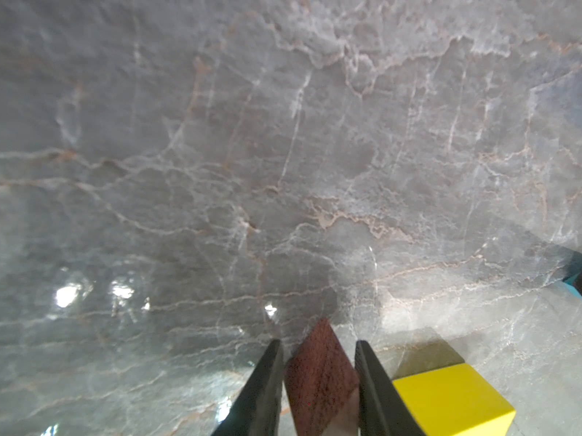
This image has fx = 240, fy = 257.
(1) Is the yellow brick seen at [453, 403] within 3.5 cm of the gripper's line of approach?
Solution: No.
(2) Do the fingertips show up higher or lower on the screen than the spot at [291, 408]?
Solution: Higher.
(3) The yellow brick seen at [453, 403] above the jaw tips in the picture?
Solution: No.
